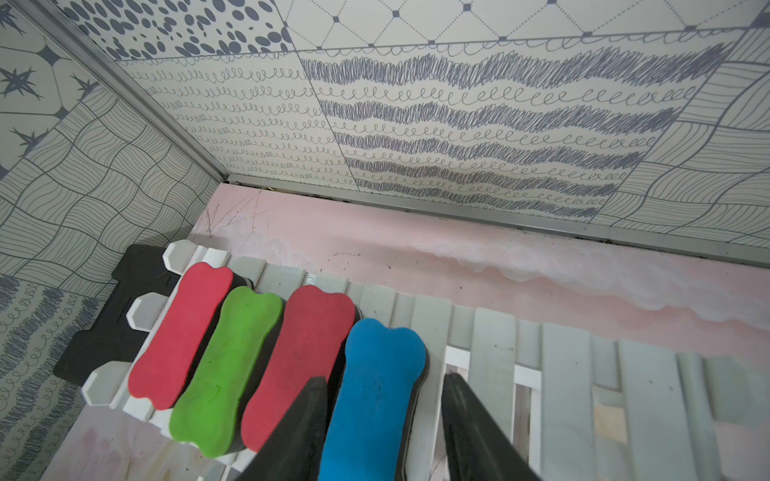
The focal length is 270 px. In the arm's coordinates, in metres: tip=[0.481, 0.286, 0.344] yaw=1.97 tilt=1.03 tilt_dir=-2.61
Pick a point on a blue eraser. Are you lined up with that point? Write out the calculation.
Blue eraser: at (386, 368)
Where the gripper would land, going straight down: (393, 392)
Gap right in the image ~ -0.002 m
Gap up in the image ~ 0.010 m
Image right, in the arm's axes = (cos(yaw), sin(yaw)) = (cos(1.97), sin(1.97)) = (-0.389, 0.921)
Image up, in the arm's axes = (-sin(yaw), cos(yaw)) = (-0.921, -0.389)
Move = gap right * image right + gap up * image up = -0.002 * (-0.389, 0.921) + 0.010 * (-0.921, -0.389) = (-0.008, -0.006) m
Target = tip + move = (0.481, 0.286) + (-0.008, -0.006) = (0.473, 0.280) m
Length of the move = sqrt((-0.008)**2 + (-0.006)**2) = 0.010 m
Lined up (within 0.02 m)? 0.010 < 0.02, so yes
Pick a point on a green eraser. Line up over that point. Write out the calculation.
Green eraser: at (204, 415)
Where the gripper would land, going straight down: (393, 392)
Gap right in the image ~ -0.089 m
Gap up in the image ~ -0.008 m
Image right, in the arm's axes = (cos(yaw), sin(yaw)) = (cos(1.97), sin(1.97)) = (-0.389, 0.921)
Image up, in the arm's axes = (-sin(yaw), cos(yaw)) = (-0.921, -0.389)
Move = gap right * image right + gap up * image up = -0.089 * (-0.389, 0.921) + (-0.008) * (-0.921, -0.389) = (0.042, -0.079) m
Target = tip + move = (0.481, 0.286) + (0.042, -0.079) = (0.523, 0.207) m
Length of the move = sqrt(0.042**2 + (-0.079)**2) = 0.089 m
Lined up before the move (within 0.02 m)? 0.089 >= 0.02, so no
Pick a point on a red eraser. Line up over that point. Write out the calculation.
Red eraser: at (161, 371)
Where the gripper would land, going straight down: (393, 392)
Gap right in the image ~ -0.122 m
Gap up in the image ~ 0.009 m
Image right, in the arm's axes = (cos(yaw), sin(yaw)) = (cos(1.97), sin(1.97)) = (-0.389, 0.921)
Image up, in the arm's axes = (-sin(yaw), cos(yaw)) = (-0.921, -0.389)
Move = gap right * image right + gap up * image up = -0.122 * (-0.389, 0.921) + 0.009 * (-0.921, -0.389) = (0.039, -0.116) m
Target = tip + move = (0.481, 0.286) + (0.039, -0.116) = (0.520, 0.170) m
Length of the move = sqrt(0.039**2 + (-0.116)**2) = 0.122 m
Lined up before the move (within 0.02 m)? 0.122 >= 0.02, so no
